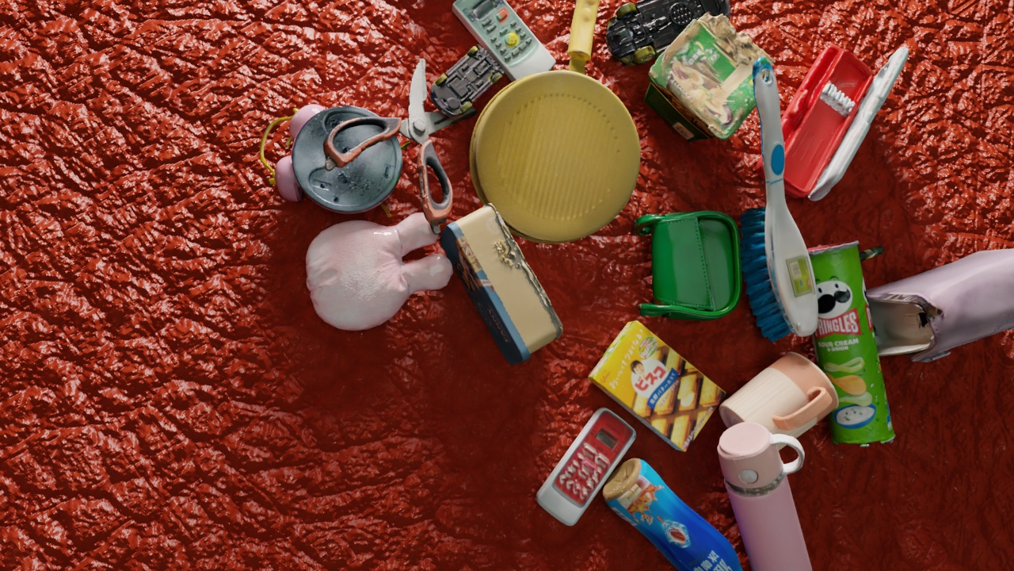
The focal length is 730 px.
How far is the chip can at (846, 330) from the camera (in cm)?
85.8
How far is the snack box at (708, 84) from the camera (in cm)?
85.4
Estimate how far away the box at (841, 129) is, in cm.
87.9
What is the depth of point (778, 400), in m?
0.785
